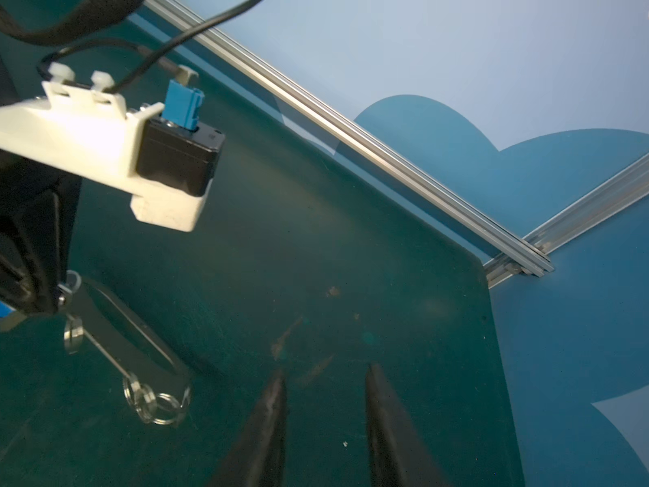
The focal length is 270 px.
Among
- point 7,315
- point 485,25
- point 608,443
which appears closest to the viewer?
point 7,315

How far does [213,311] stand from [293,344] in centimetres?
9.1

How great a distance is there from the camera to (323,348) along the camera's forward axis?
314 millimetres

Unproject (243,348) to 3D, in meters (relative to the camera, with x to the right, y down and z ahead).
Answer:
(-0.081, 0.096, 0.276)

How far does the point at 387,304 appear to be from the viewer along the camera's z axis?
0.393 metres

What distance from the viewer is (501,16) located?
37.2 centimetres

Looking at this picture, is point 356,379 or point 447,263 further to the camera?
point 447,263

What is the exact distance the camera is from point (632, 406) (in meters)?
0.325

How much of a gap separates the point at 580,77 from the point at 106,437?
663mm

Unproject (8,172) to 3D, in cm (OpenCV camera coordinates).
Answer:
(-12.4, -2.6, 10.3)

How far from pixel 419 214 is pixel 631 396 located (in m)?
0.364

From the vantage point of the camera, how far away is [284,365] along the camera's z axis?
285 millimetres

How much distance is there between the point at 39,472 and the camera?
180 mm

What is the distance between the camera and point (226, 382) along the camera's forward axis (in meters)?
0.253

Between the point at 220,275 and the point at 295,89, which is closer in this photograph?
the point at 220,275

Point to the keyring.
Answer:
[167, 373]

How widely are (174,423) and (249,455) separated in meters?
0.205

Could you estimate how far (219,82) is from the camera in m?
0.518
